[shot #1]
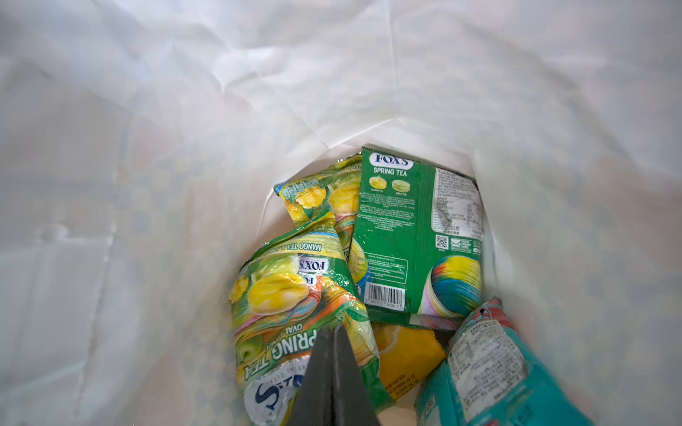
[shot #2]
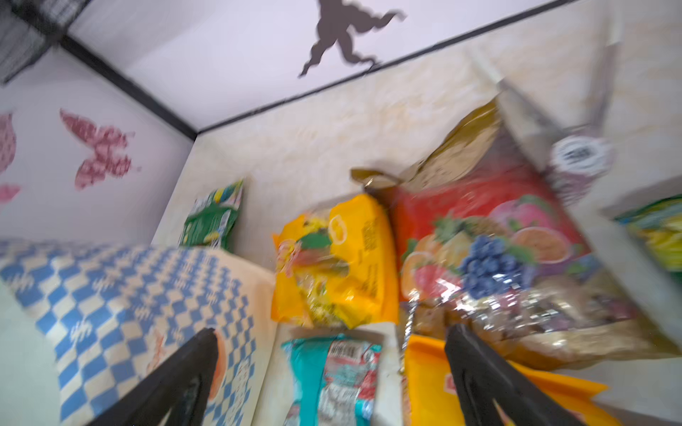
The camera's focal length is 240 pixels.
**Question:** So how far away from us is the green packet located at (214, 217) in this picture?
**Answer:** 49.0 cm.

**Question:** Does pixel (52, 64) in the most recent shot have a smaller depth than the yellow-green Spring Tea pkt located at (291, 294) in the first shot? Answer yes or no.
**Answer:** No.

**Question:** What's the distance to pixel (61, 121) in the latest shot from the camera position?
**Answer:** 55.4 cm.

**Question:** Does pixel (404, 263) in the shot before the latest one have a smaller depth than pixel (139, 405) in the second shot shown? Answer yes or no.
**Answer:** No.

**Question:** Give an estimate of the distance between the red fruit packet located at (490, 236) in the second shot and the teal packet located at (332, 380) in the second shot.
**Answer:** 21.9 cm.

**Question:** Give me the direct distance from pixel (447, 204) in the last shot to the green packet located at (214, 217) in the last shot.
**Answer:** 43.6 cm.

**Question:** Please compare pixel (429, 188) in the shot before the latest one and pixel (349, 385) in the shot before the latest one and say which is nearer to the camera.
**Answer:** Pixel (349, 385) in the shot before the latest one.

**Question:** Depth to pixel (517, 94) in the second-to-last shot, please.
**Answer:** 11.5 cm.

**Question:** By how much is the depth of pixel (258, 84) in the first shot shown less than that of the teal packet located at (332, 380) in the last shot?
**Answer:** 13.8 cm.

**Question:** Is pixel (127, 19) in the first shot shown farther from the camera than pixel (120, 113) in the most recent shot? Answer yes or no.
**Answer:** No.

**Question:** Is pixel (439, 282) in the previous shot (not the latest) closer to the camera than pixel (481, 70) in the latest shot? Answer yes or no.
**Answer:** Yes.

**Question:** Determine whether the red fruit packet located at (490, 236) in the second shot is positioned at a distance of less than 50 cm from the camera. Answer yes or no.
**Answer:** Yes.

